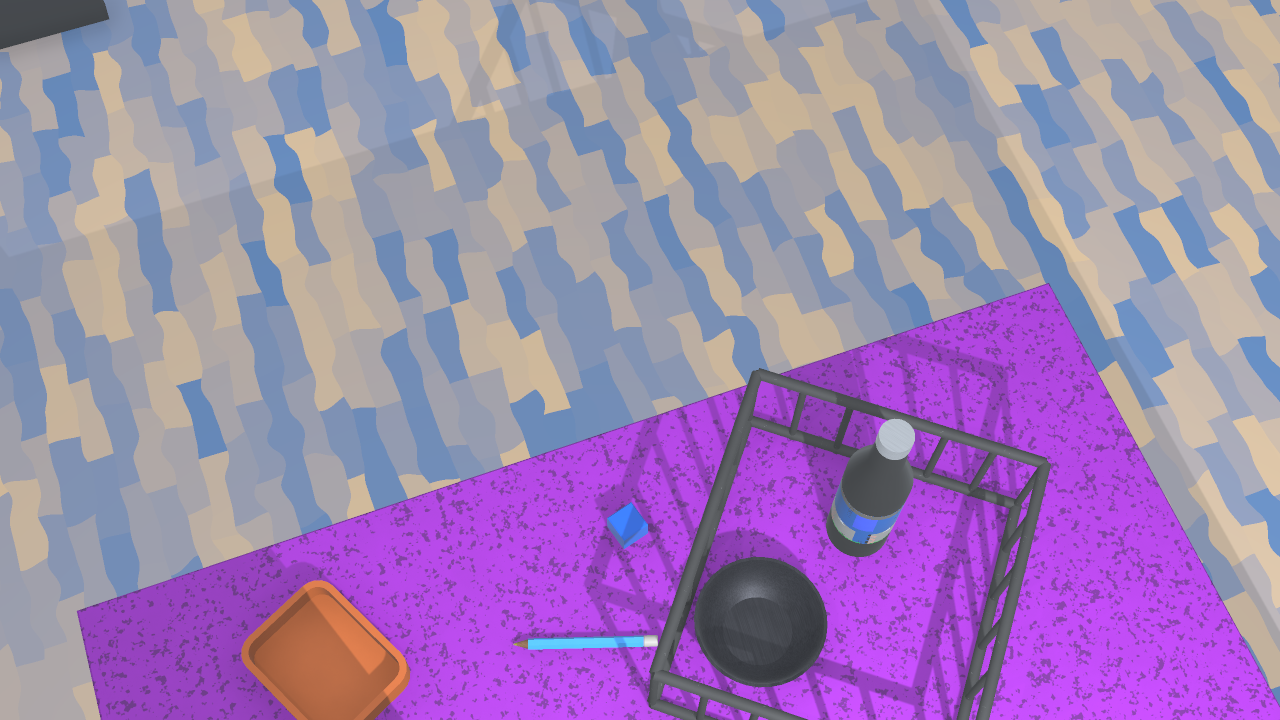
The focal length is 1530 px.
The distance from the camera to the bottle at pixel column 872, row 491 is 132 centimetres.
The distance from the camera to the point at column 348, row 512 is 222 centimetres.
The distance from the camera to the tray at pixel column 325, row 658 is 140 centimetres.
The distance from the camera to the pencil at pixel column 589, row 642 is 141 centimetres.
